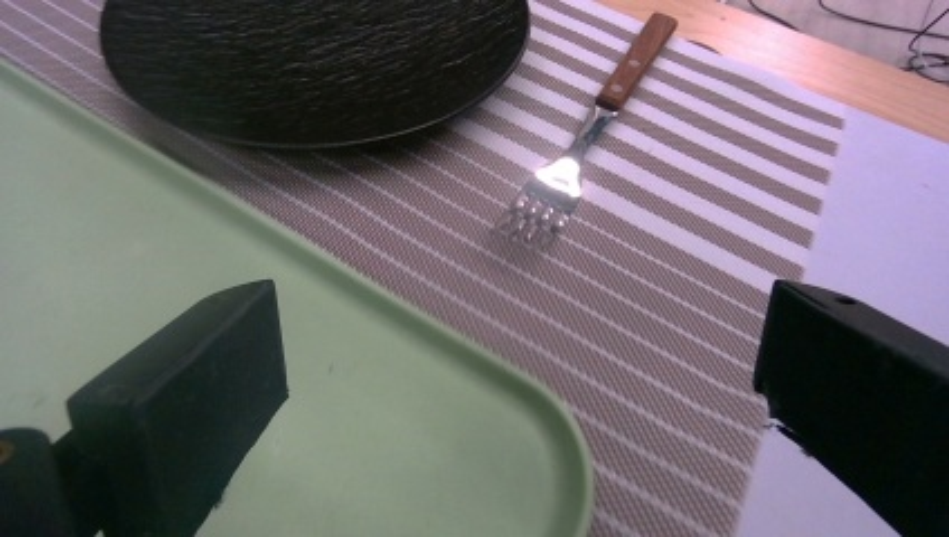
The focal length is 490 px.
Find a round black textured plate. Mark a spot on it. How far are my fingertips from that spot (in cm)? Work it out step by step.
Where the fingertips would meet: pixel (512, 296), depth ≈ 11.2 cm
Round black textured plate: pixel (292, 72), depth ≈ 23.7 cm
Forward = object depth − fingertip depth = 23.7 − 11.2 = 12.5 cm
Right of the fingertips ≈ -9.8 cm
Down from the fingertips ≈ -10.2 cm
Distance = √(forward² + right² + down²) = √(12.5² + (-9.8)² + (-10.2)²) = 18.9 cm
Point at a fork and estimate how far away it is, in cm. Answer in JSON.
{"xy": [531, 222], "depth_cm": 20.9}
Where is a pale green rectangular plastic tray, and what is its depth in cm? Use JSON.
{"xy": [419, 444], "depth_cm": 15.6}
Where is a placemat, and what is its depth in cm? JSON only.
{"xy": [621, 314], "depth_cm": 18.9}
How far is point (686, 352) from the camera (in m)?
0.183
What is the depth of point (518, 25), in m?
0.250
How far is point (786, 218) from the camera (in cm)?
22.1
